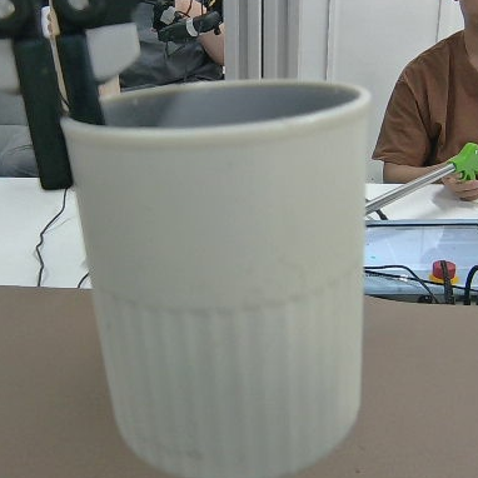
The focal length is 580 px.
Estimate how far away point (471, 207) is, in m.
1.080
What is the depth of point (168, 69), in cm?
151.3
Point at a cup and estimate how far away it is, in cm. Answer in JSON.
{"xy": [219, 189], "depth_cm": 10.9}
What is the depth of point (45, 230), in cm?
101.5
